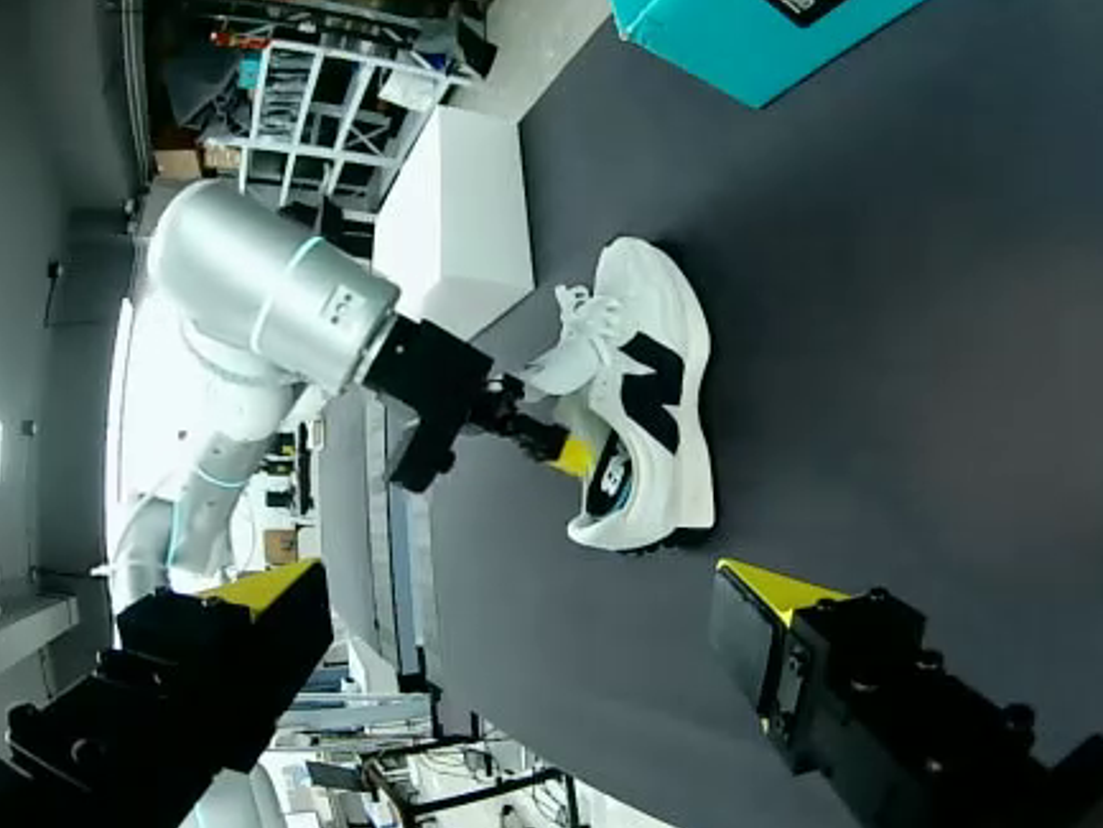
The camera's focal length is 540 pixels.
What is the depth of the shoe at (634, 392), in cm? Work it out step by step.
Real size ≈ 13.4 cm
Edges: (558, 415), (704, 372)
Size in the image = √((704 - 558)² + (415 - 372)²) = 152 px
Distance = focal length · real size / size in the image = 540 · 13.4 / 152 = 47.6 cm
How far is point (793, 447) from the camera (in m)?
0.37
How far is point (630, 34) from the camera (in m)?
0.32
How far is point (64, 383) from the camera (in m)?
3.54
